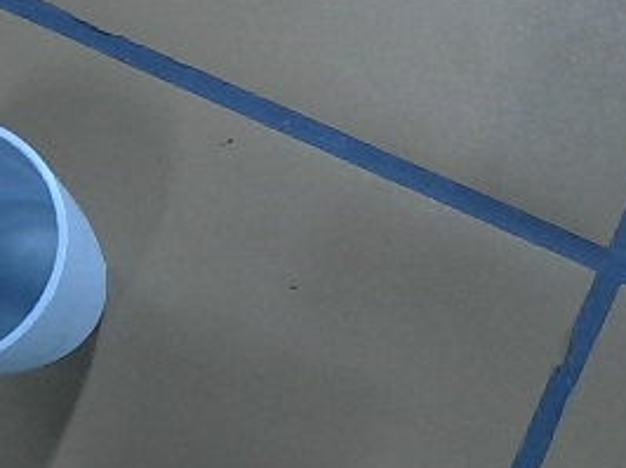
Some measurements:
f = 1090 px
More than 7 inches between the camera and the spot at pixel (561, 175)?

Yes

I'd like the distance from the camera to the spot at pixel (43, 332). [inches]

In this image, the depth of the spot at pixel (43, 332) is roughly 13.3 inches.

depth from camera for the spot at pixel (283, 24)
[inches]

The depth of the spot at pixel (283, 24) is 17.6 inches.

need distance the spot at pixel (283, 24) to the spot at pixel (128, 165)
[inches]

The real-world distance between the spot at pixel (283, 24) and the spot at pixel (128, 165) is approximately 3.3 inches.

